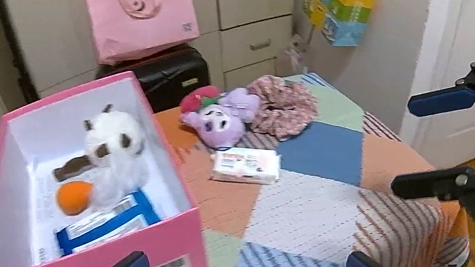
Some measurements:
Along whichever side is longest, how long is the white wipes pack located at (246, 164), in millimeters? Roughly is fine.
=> That's around 85 millimetres.
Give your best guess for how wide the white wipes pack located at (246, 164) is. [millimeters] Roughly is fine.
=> 44 millimetres
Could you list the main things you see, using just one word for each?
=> Box, plushies, packets, scrunchie, bags, suitcase, drawers, tablecloth, gripper
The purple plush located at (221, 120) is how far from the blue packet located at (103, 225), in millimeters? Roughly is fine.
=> Somewhere around 214 millimetres.
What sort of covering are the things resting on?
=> A colorful patchwork-patterned cloth
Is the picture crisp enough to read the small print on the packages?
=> No, the image is a bit soft and the small print can't be read.
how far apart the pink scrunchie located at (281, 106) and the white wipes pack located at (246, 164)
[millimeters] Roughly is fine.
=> Close to 118 millimetres.
